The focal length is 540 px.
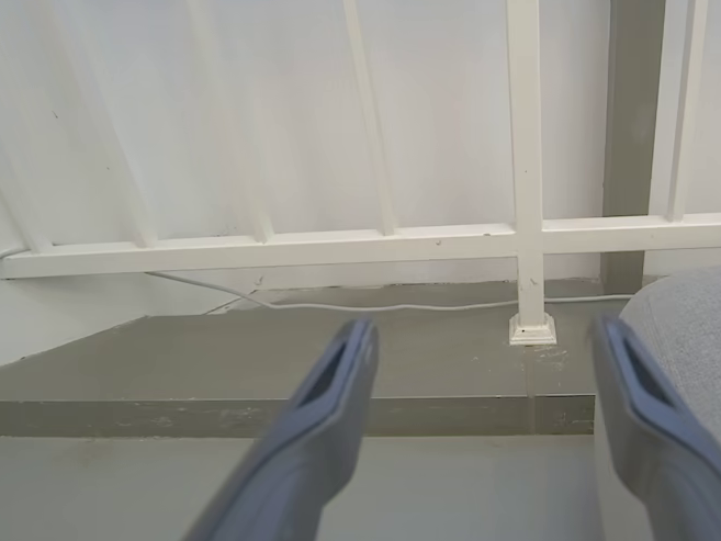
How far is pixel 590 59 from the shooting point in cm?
83.5

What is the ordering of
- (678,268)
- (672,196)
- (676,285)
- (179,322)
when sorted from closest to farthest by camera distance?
(676,285)
(672,196)
(678,268)
(179,322)

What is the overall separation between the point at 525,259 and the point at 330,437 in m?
0.704

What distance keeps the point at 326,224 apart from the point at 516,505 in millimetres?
651

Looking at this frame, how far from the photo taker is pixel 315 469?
8.2cm

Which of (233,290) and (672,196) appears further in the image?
(233,290)

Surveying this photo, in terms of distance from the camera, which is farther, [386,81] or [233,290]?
[233,290]

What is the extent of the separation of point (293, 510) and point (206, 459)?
0.821 m

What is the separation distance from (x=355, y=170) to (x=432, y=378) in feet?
1.440

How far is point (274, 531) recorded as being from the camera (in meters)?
0.070

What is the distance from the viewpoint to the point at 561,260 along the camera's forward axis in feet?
3.194

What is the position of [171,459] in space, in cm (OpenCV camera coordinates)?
(-27.5, 28.2, 84.6)

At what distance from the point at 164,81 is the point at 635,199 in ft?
2.754

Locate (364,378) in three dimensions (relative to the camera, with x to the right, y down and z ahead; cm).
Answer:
(0.1, 2.0, 10.0)

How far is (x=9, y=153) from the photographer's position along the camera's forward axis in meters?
0.914

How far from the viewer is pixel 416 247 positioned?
778 mm

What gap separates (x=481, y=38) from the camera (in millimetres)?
867

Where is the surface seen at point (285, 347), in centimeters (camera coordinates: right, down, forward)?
(-11.9, 12.9, 92.2)

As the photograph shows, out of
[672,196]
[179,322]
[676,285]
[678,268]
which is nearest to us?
[676,285]

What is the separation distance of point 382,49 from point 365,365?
0.898 meters

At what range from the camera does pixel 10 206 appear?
36.98 inches

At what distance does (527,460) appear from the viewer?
0.688 m

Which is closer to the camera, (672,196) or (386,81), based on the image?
(672,196)
